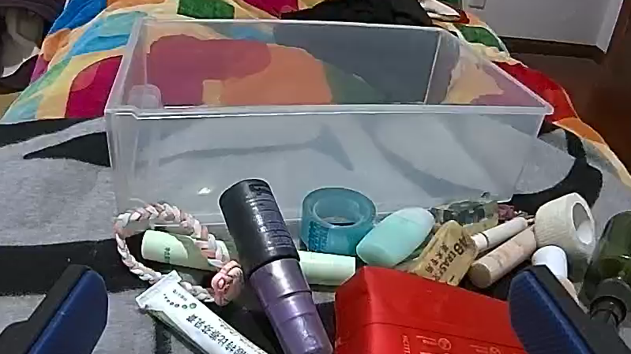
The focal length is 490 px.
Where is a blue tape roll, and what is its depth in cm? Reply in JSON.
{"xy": [337, 219], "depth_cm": 26.3}
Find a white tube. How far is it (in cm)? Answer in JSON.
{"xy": [166, 300], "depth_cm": 20.1}
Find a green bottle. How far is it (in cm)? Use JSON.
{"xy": [617, 286], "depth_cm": 20.6}
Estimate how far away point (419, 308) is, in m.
0.192
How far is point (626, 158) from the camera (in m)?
1.541
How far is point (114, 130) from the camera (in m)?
0.217
